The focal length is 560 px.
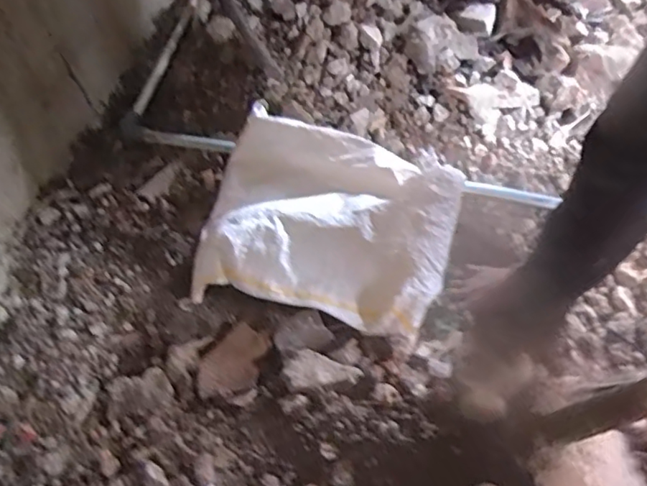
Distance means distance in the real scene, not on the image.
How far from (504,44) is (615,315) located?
60.7 centimetres

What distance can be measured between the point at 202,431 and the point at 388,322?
326mm

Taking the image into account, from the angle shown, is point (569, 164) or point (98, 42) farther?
point (98, 42)

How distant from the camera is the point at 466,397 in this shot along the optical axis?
79.6 cm

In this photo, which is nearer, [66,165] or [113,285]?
[113,285]

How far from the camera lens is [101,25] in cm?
123.2

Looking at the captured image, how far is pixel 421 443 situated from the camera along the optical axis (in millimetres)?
778

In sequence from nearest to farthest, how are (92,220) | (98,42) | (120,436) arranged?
(120,436), (92,220), (98,42)

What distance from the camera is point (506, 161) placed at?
1.090 m

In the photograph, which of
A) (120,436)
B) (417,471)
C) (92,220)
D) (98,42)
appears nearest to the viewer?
(417,471)

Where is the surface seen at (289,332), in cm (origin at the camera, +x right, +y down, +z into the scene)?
(-5.5, 14.8, 93.9)

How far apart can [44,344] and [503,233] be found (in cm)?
82.4

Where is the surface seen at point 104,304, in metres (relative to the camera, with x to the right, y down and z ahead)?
(-0.385, 0.108, 1.022)

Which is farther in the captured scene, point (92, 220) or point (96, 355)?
point (92, 220)

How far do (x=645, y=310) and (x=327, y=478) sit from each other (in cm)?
60.1

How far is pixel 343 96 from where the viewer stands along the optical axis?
1.137 meters

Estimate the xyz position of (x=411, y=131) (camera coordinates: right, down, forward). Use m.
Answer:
(0.178, -0.224, 1.126)

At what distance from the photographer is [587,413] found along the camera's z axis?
52.1 cm

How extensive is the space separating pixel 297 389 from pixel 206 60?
0.741 metres

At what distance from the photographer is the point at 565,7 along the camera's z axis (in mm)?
1250

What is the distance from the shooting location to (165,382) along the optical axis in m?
0.898

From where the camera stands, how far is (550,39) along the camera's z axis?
1.194 metres

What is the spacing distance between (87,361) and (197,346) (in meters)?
0.194
